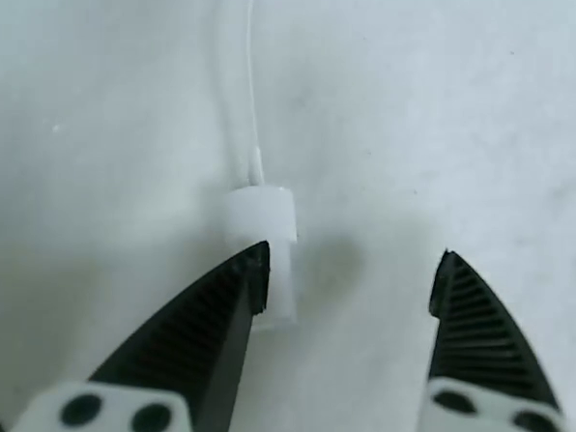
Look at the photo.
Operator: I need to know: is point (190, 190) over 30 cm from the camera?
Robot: No.
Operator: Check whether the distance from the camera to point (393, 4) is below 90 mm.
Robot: No.
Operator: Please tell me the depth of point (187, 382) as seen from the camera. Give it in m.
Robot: The depth is 0.088 m.
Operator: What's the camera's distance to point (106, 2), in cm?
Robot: Looks like 18.9 cm.
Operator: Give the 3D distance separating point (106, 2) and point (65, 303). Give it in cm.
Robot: That's roughly 12.9 cm.
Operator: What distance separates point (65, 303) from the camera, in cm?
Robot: Close to 14.0 cm.
